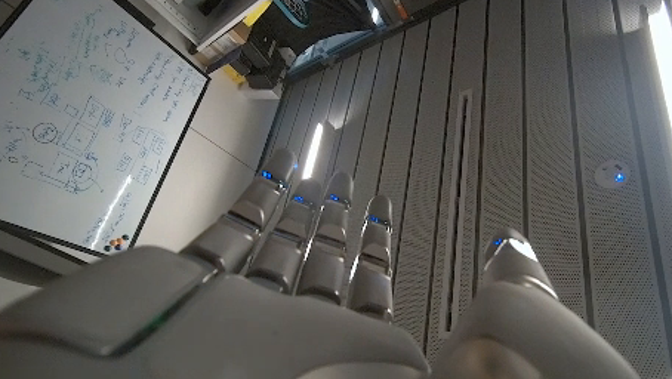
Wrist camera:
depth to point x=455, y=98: 177.3cm
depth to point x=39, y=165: 160.3cm
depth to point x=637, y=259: 94.1cm
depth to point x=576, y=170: 119.3cm
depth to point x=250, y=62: 238.1cm
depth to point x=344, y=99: 241.0cm
